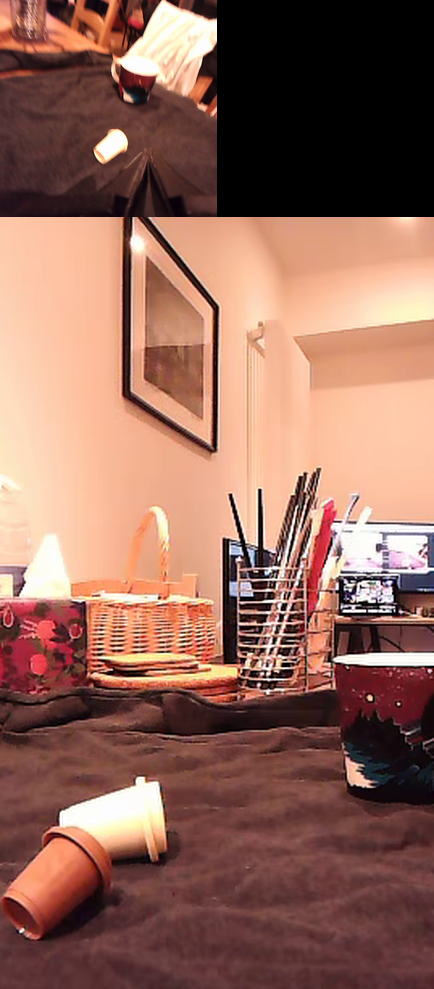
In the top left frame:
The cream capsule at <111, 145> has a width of 3.3 centimeters.
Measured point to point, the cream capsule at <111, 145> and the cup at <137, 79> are 15.9 centimeters apart.
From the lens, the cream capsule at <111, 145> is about 29.2 centimeters away.
